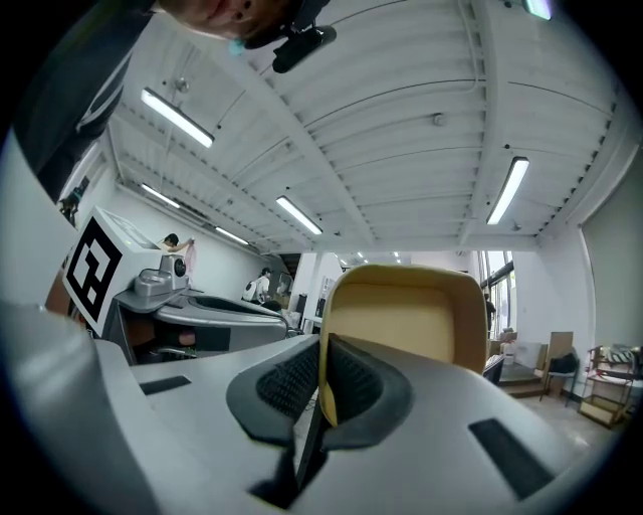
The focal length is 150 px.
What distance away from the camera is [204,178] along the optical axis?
2833 millimetres

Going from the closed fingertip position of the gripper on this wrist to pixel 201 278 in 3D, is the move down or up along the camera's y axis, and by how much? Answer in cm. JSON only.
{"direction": "down", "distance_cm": 69.8}

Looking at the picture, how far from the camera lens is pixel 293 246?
5.271 meters

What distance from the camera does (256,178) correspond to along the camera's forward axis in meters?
2.705

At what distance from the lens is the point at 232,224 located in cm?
481.8

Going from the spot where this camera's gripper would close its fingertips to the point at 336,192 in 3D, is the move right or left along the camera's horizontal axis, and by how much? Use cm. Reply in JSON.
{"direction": "right", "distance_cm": 21.9}

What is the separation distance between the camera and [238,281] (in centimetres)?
555.4

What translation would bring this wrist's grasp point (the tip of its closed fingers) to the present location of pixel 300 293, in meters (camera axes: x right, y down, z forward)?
(-0.766, 1.190, 5.021)

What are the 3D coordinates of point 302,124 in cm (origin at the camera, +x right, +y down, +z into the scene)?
(-25.7, -166.9, 155.3)

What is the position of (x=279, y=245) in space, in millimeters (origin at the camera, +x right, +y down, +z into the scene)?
(-1628, -415, 5563)

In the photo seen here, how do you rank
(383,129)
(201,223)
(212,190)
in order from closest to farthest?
(383,129), (212,190), (201,223)

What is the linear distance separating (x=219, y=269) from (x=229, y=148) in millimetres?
4440

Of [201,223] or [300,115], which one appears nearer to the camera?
[300,115]

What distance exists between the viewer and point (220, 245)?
16.711 feet

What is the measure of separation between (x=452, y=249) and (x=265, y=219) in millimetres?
4980

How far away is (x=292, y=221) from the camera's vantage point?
4148 millimetres

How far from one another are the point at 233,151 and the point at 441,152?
3.134 metres

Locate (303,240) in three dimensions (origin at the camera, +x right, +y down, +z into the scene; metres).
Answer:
(-0.618, -0.512, 4.788)

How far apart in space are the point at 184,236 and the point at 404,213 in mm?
6553

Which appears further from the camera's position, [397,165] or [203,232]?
[203,232]

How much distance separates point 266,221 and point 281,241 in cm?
119.8

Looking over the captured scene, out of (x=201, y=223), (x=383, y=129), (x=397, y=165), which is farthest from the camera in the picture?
(x=201, y=223)

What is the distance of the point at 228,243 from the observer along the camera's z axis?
529.9 cm

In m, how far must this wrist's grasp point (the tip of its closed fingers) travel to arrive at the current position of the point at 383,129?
2.140

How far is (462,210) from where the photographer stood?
2.145 meters

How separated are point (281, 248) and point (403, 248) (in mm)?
4022
